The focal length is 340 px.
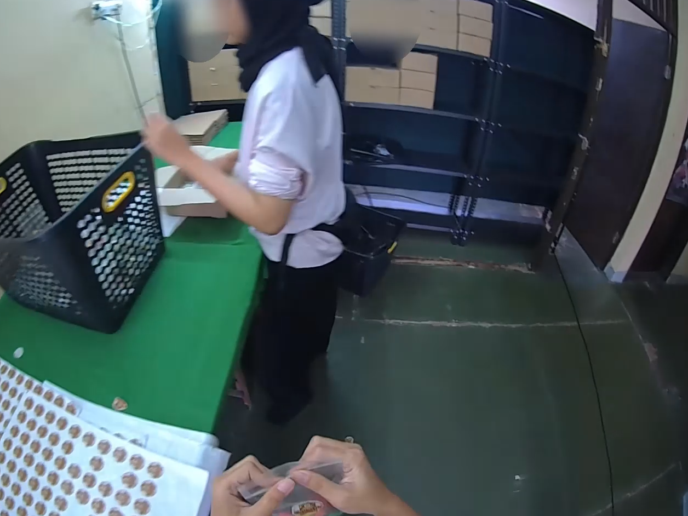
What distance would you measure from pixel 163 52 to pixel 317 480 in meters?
1.894

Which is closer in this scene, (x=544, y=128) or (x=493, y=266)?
(x=544, y=128)

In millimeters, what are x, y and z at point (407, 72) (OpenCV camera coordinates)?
(388, -1012, 1639)

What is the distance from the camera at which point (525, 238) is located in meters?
2.342

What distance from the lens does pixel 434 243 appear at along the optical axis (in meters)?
2.160

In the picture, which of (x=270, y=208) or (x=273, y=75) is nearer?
(x=273, y=75)

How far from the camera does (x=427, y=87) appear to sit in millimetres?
1666

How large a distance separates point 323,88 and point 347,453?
22.74 inches

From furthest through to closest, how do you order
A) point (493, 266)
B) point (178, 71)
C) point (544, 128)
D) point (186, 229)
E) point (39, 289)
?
point (493, 266) → point (544, 128) → point (178, 71) → point (186, 229) → point (39, 289)

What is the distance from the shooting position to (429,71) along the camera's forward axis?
1.615 m

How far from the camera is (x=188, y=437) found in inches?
19.25

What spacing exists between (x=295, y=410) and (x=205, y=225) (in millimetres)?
841

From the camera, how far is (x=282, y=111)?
0.510m

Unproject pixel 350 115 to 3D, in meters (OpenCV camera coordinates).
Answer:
(0.060, -0.843, 1.878)

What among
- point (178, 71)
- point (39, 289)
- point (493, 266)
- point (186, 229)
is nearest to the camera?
point (39, 289)

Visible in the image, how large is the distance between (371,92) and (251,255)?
1320mm

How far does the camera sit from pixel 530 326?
1710 millimetres

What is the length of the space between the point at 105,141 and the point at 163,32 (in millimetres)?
1025

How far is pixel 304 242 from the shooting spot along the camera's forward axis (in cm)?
76.9

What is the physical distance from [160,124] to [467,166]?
73.40 inches

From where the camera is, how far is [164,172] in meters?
1.060

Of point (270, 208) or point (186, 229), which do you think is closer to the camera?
point (270, 208)

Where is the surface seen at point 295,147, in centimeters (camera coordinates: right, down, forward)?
(-7.9, -19.0, 55.0)
